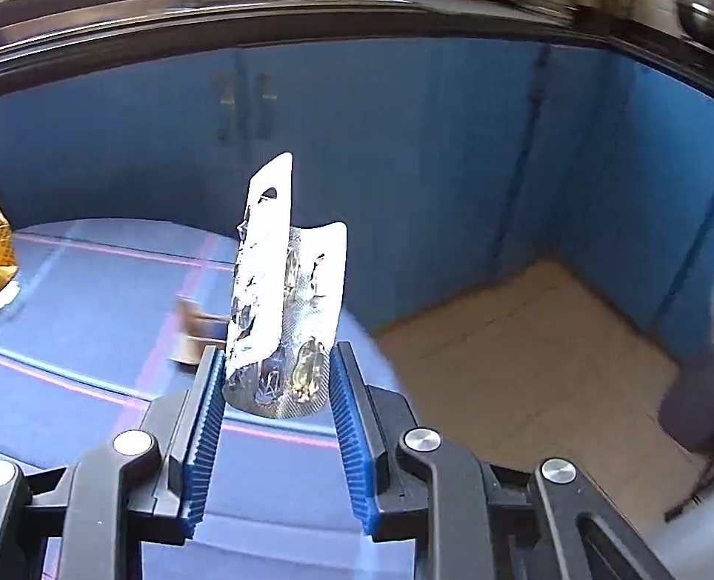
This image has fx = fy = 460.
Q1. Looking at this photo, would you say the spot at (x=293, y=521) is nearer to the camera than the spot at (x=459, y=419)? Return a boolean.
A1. true

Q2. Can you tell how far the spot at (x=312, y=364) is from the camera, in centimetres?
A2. approximately 12.6 cm

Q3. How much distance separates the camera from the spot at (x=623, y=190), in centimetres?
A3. approximately 117.3 cm

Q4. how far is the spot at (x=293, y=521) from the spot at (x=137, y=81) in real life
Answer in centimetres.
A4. approximately 53.2 cm

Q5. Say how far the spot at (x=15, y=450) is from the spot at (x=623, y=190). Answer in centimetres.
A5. approximately 145.1 cm

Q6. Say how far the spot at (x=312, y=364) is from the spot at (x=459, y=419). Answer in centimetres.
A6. approximately 96.8 cm

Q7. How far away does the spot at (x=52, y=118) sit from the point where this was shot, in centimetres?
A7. approximately 45.1 cm

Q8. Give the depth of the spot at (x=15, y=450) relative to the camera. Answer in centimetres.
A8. approximately 23.9 cm

